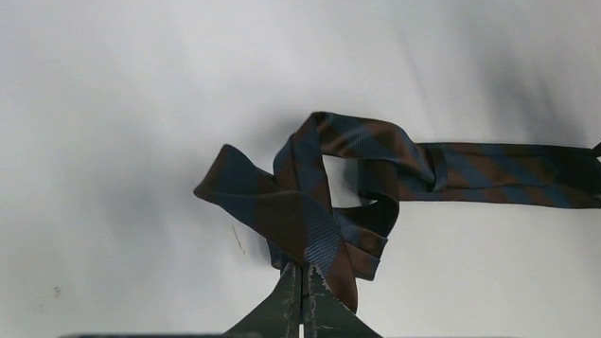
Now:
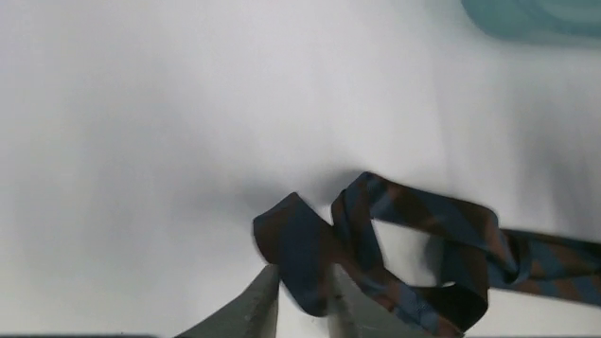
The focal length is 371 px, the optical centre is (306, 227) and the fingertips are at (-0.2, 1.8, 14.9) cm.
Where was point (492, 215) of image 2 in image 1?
[399, 129]
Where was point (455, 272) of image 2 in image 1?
[371, 186]
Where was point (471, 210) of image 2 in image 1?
[378, 127]
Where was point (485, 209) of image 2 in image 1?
[390, 125]
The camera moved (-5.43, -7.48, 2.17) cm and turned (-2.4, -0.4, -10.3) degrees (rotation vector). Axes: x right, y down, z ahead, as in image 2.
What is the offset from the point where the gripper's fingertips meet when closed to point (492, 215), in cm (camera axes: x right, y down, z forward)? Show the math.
In image 1: (399, 129)
Lens distortion: small
With the camera's turn undone = (399, 129) rotated by (2.4, 0.4, 10.3) degrees = (420, 131)
Shift in y = 131 - 215 = -84 px
Pixels from centre = 131 - 227 = -96 px
Depth = (focal length * move down - pixels from centre * move ahead) / shift = (371 * (-7.48) - (-96) * 2.17) / (-84) = (-2775.08 - (-208.32)) / (-84) = -2566.76 / (-84) = 30.6 cm
Right of the camera: about 15.5 cm
Down from the camera: about -1.0 cm
From the fingertips = (right, down, depth) - fingertips = (15.5, -1.0, 30.6) - (-0.2, 1.8, 14.9) = (15.7, -2.8, 15.7) cm
Between the fingers? no
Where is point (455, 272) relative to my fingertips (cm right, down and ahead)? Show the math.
In image 1: (371, 186)
Lens distortion: small
With the camera's turn undone = (371, 186) rotated by (2.4, 0.4, 10.3) degrees = (382, 183)
Shift in y = 183 - 272 = -89 px
Pixels from centre = 183 - 227 = -44 px
Depth = (focal length * move down - pixels from centre * move ahead) / shift = (371 * (-7.48) - (-44) * 2.17) / (-89) = (-2775.08 - (-95.48)) / (-89) = -2679.6 / (-89) = 30.1 cm
Right of the camera = (x - centre x) * depth / focal length = (455 - 306) * 30.1 / 371 = 12.1 cm
Down from the camera = (y - centre y) * depth / focal length = (272 - 227) * 30.1 / 371 = 3.7 cm
From the fingertips = (right, down, depth) - fingertips = (12.1, 3.7, 30.1) - (-0.2, 1.8, 14.9) = (12.3, 1.9, 15.2) cm
Between the fingers? no
